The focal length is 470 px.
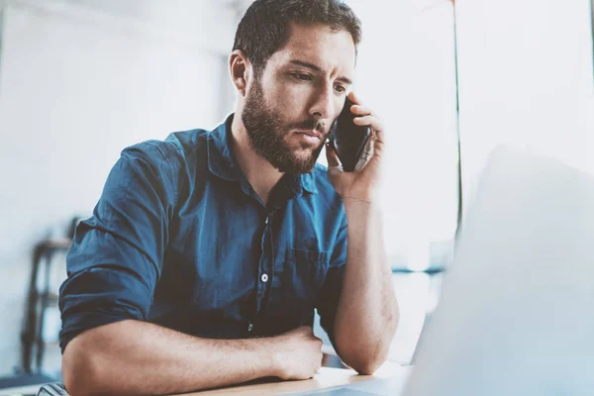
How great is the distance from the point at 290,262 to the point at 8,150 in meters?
2.91

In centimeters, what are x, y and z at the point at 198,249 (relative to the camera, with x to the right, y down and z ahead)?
(-20, 10, 94)

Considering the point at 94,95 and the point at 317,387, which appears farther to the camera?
the point at 94,95

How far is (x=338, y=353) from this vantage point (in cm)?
100

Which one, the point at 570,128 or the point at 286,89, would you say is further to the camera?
the point at 570,128

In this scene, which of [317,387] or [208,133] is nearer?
[317,387]

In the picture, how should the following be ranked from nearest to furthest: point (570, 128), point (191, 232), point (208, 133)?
1. point (191, 232)
2. point (208, 133)
3. point (570, 128)

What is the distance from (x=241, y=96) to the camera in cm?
119

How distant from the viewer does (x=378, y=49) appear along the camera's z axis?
6.59 feet

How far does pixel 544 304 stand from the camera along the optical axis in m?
0.27

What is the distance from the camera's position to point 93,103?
10.1 feet

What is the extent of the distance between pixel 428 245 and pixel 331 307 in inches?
29.9

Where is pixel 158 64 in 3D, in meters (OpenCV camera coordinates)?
(-0.89, -0.86, 3.01)

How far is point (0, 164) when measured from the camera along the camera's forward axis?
314 cm

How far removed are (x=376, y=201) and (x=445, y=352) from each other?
817mm

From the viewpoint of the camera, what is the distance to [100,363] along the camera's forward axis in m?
0.66

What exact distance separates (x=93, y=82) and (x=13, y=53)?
1.89ft

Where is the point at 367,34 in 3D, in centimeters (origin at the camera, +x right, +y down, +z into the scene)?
(31, -73, 207)

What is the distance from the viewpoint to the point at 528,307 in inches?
10.6

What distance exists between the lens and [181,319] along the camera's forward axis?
95cm

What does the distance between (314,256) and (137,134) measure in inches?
80.3

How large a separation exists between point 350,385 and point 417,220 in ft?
3.67

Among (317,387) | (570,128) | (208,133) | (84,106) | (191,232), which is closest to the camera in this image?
(317,387)
